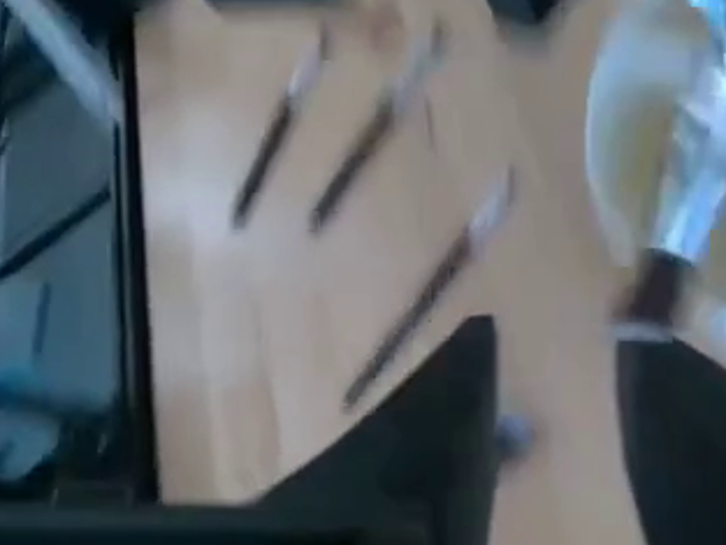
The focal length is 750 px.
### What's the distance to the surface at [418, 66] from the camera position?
The distance from the camera to the surface at [418, 66] is 18.5 in.

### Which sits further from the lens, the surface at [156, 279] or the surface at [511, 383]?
Of the surface at [511, 383] and the surface at [156, 279], the camera is farther from the surface at [156, 279].

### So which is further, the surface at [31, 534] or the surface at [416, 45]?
Of the surface at [31, 534] and the surface at [416, 45], the more distant from the viewpoint is the surface at [416, 45].

